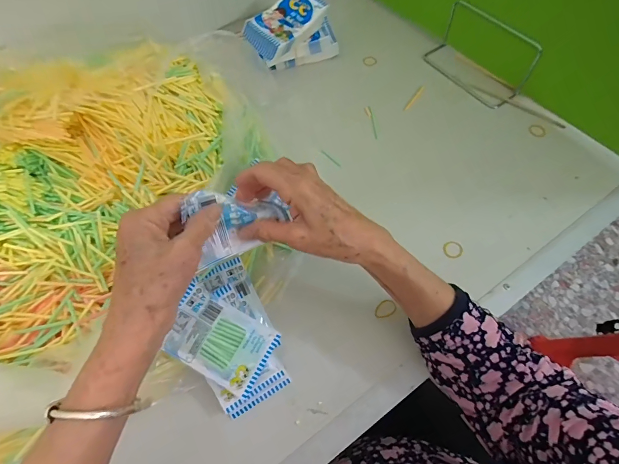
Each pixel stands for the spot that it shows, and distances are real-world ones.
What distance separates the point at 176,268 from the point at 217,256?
75 millimetres

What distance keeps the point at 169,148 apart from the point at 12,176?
0.194 meters

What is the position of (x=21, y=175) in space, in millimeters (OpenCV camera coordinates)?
(-357, -70, 422)

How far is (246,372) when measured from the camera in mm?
321

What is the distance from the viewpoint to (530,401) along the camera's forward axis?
27.5 cm

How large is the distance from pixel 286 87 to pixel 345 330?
1.150 ft

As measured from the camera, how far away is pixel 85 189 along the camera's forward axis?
17.01 inches

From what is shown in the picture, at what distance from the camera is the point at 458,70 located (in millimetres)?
520

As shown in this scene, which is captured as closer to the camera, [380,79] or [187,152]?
[187,152]

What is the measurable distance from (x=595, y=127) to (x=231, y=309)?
475mm

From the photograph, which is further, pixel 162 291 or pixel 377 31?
pixel 377 31

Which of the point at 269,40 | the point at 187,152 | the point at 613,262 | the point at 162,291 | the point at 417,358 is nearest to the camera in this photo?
the point at 162,291

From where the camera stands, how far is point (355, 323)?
1.215 ft

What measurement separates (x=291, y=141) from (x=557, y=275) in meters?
0.849

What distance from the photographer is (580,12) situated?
355 mm

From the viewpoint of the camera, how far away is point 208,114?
46.5 centimetres

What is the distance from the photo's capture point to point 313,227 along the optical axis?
0.279 metres

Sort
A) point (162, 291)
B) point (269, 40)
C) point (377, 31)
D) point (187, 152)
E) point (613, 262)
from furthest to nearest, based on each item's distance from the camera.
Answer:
point (613, 262) > point (377, 31) > point (269, 40) > point (187, 152) > point (162, 291)

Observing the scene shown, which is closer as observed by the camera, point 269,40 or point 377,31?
point 269,40

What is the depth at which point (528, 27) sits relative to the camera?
1.513 feet

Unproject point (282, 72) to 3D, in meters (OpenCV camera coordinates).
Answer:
(-0.042, -0.247, 0.528)

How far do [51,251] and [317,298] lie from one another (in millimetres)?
312

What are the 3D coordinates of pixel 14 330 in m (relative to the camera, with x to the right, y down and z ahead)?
(-0.313, 0.104, 0.361)
